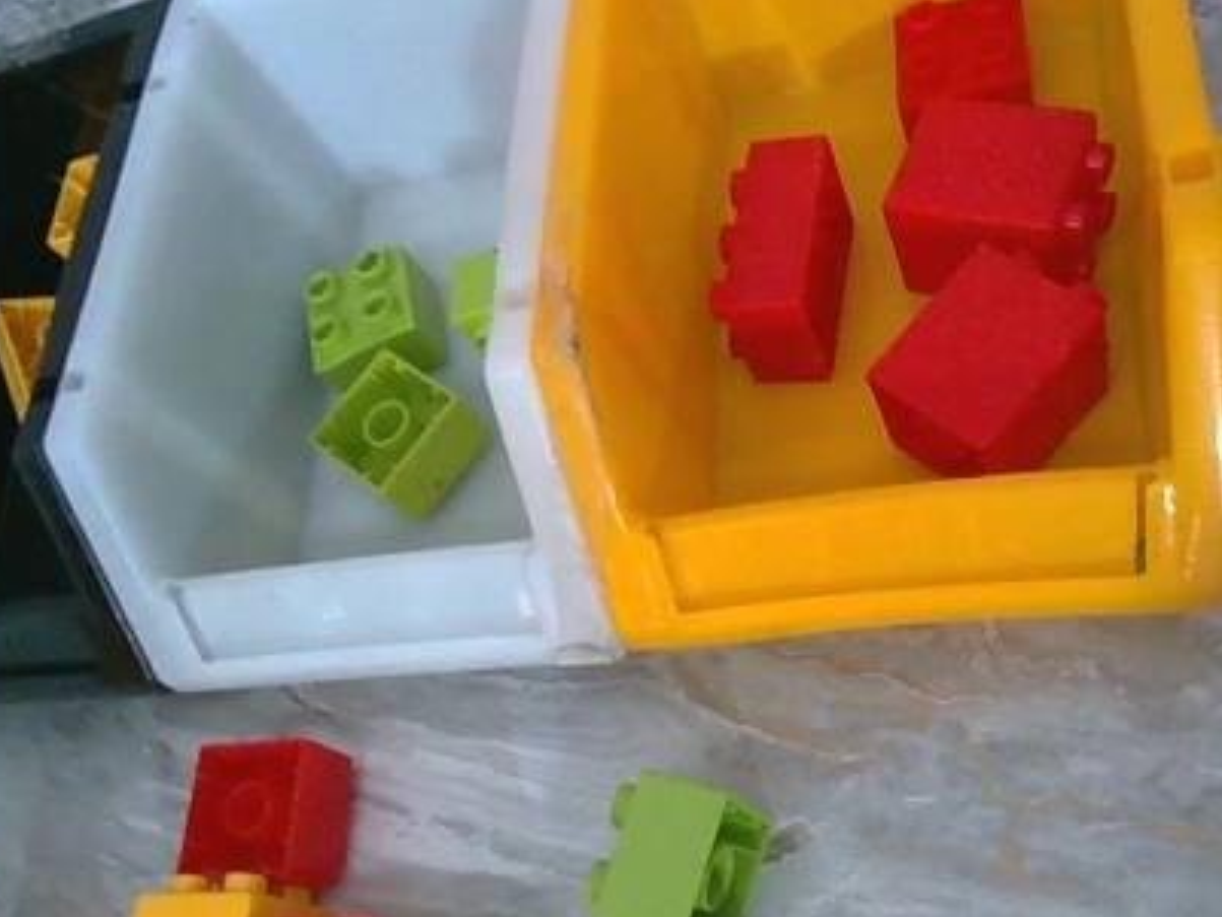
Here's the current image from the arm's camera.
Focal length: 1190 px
From the viewpoint of this photo, the lime green brick @ column 400, row 431 is 30.2 cm away.
The real-world width of the lime green brick @ column 400, row 431 is close to 3.8 cm.
